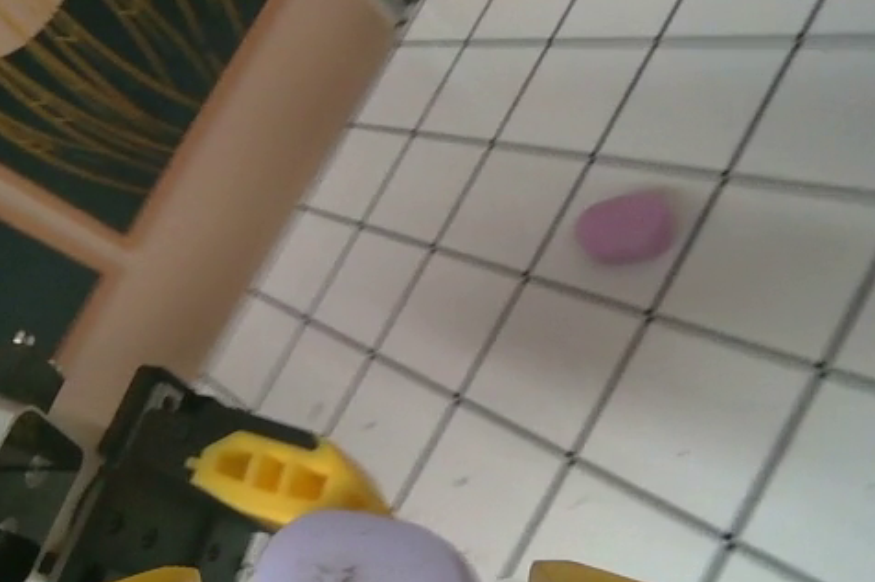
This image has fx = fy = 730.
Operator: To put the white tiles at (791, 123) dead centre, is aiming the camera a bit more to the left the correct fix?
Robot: no
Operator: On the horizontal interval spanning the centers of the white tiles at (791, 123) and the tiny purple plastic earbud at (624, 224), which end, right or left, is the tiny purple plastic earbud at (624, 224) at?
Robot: left
